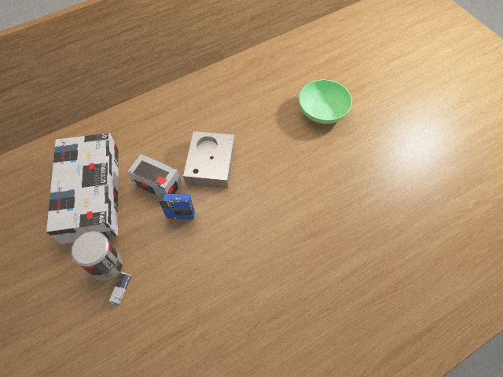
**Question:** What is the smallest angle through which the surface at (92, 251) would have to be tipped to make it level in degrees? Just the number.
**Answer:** 0

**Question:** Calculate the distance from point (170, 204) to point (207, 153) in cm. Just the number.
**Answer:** 19.3

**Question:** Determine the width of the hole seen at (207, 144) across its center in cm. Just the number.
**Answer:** 5.3

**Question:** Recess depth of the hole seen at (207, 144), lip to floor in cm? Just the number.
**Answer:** 1.8

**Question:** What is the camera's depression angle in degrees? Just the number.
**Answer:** 61

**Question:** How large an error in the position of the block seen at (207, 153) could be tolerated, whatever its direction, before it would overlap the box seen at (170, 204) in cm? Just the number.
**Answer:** 7.3

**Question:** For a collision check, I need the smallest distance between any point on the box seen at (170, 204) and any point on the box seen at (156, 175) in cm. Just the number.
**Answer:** 2.7

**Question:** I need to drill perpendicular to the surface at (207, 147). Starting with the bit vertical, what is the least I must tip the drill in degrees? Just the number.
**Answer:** 0

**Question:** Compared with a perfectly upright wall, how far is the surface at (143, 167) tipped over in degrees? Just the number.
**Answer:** 90

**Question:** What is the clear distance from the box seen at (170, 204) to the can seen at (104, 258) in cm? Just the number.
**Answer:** 12.9

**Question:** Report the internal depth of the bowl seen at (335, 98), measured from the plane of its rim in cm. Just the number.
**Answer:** 4.5

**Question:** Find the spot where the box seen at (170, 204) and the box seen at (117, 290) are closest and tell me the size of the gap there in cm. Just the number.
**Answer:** 15.1

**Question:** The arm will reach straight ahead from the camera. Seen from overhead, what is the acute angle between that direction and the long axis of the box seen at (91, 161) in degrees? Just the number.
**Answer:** 8

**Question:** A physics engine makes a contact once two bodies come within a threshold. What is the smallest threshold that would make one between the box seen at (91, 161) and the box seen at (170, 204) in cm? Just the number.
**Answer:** 11.4

